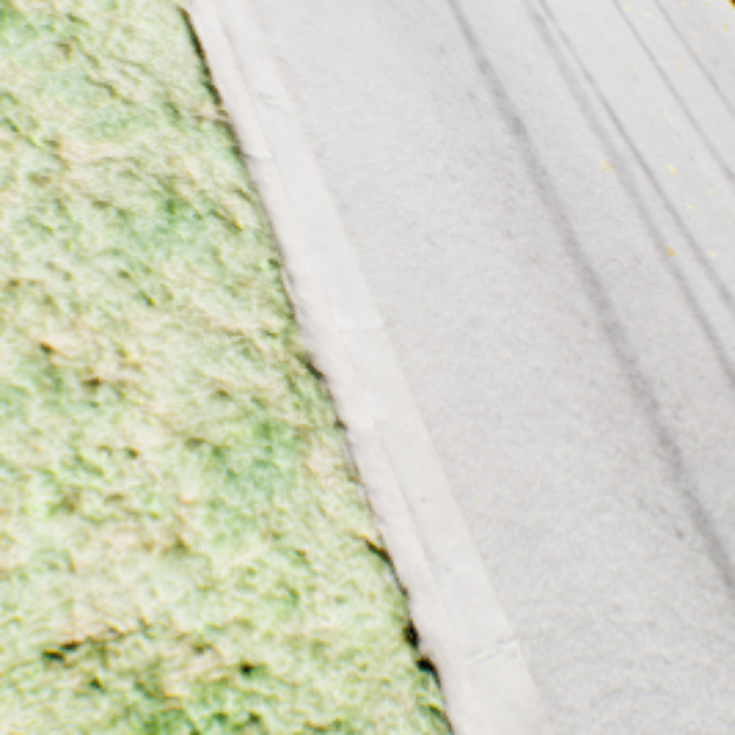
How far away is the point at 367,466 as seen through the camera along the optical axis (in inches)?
134

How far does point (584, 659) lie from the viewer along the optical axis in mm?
3687

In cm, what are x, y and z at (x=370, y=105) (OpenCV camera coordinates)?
(2, -149, 481)

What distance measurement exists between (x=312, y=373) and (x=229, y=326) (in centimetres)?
36

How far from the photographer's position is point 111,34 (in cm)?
380

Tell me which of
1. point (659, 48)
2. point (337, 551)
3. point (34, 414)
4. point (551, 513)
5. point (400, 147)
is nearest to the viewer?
point (34, 414)

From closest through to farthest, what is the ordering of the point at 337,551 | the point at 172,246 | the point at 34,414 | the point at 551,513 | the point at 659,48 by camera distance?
1. the point at 34,414
2. the point at 337,551
3. the point at 172,246
4. the point at 551,513
5. the point at 659,48

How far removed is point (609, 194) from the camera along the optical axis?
5815 millimetres

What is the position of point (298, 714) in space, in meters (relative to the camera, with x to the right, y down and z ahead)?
(-0.17, 0.94, 2.85)

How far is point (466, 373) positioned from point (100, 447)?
1.79 meters

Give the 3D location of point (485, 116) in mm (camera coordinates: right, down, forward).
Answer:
(770, -1624, 5451)

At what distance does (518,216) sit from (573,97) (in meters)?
1.85

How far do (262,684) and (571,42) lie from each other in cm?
577

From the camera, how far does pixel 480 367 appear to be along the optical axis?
4.20 metres

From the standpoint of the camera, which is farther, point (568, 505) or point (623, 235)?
point (623, 235)

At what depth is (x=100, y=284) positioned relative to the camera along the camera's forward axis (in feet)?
10.4

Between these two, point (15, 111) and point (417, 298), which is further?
point (417, 298)

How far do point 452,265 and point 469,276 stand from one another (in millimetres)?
106

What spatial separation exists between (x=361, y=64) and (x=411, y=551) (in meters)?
2.92

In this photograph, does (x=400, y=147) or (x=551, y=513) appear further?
(x=400, y=147)

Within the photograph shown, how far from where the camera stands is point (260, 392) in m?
3.31

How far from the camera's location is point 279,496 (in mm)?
3151

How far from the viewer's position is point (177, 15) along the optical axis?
13.5 feet
